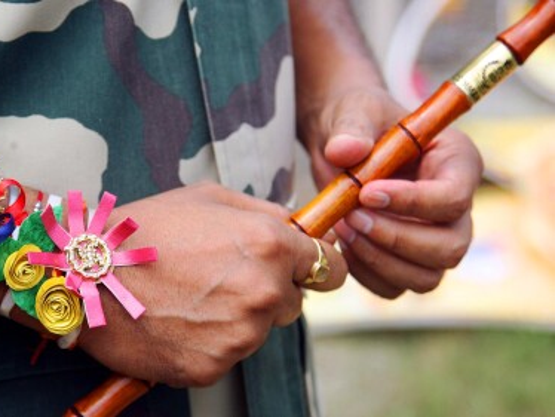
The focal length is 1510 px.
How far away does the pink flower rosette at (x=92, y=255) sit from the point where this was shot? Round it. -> It's about 68 cm away.
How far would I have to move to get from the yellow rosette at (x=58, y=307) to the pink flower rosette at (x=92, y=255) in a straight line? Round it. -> Roughly 3 cm.
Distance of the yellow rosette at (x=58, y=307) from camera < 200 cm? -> yes
